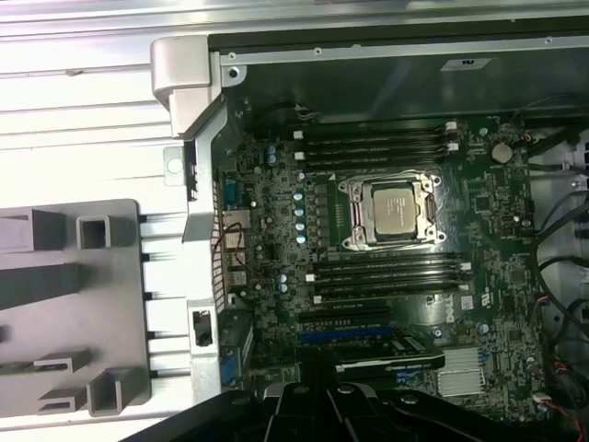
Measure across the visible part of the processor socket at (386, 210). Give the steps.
Actual size ≈ 8.2 cm
Edges: (351, 214), (434, 207)
Size in pixels = √((434 − 351)² + (214 − 207)²) = 83 px
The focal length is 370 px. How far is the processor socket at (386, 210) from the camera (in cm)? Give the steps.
Depth = focal length × actual size / size in pixels = 370 × 8.2 / 83 = 36.6 cm
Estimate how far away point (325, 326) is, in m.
0.354
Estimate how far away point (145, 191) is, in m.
0.375
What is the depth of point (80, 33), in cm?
37.9
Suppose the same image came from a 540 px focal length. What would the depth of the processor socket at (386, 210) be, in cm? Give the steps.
Depth = focal length × actual size / size in pixels = 540 × 8.2 / 83 = 53.3 cm
